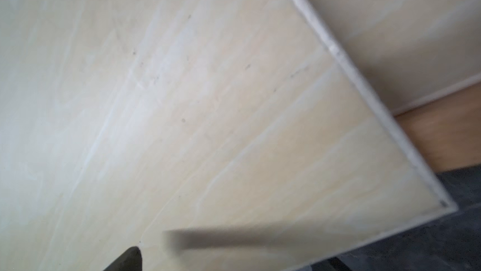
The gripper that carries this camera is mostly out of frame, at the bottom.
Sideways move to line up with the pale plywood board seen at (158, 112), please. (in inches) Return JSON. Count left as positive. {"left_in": 1.3}
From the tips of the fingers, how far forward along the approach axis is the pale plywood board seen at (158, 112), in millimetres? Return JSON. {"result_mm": 24}
